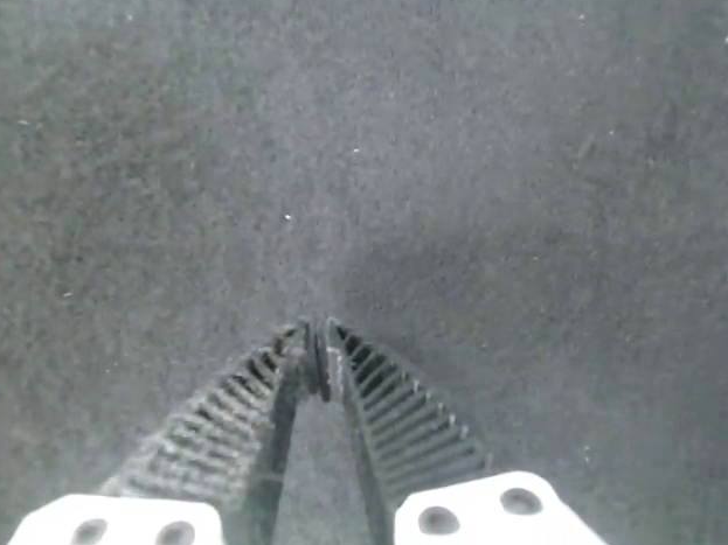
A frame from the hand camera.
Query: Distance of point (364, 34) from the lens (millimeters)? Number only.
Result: 131
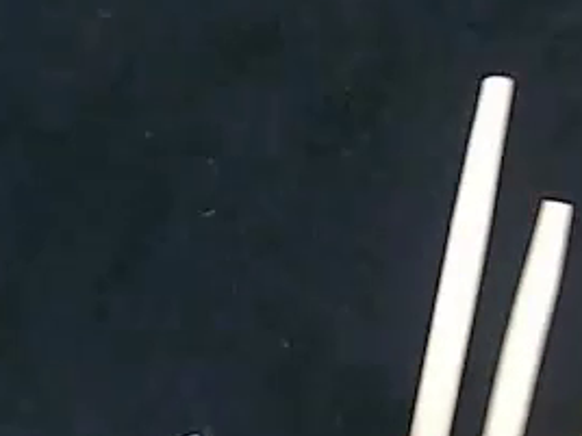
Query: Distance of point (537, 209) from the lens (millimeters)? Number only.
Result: 160
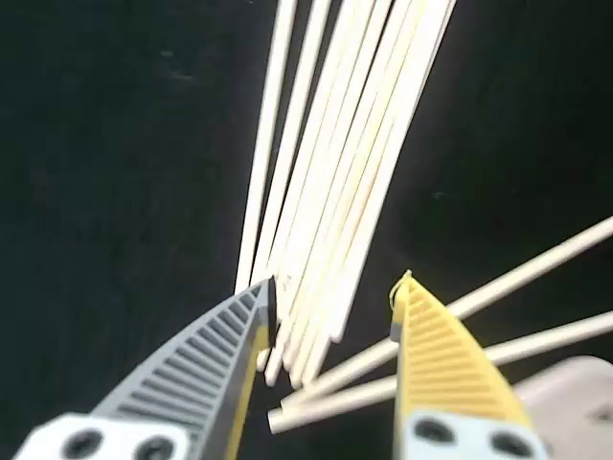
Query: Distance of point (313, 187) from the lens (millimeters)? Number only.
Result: 180
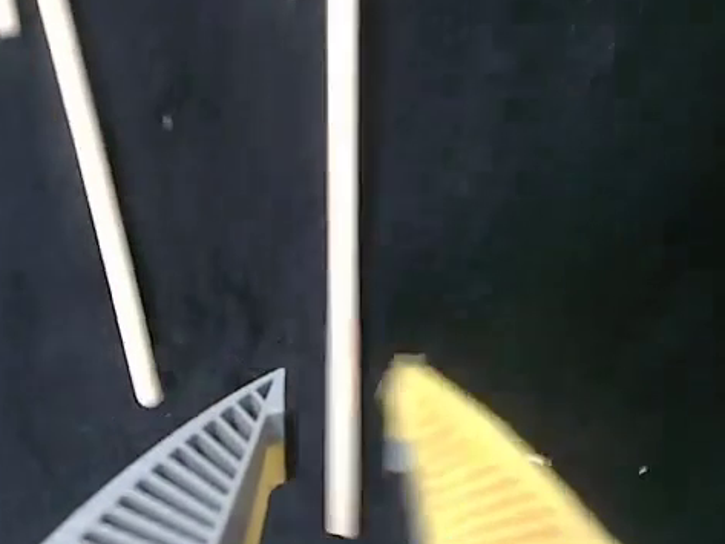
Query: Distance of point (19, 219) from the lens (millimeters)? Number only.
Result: 156
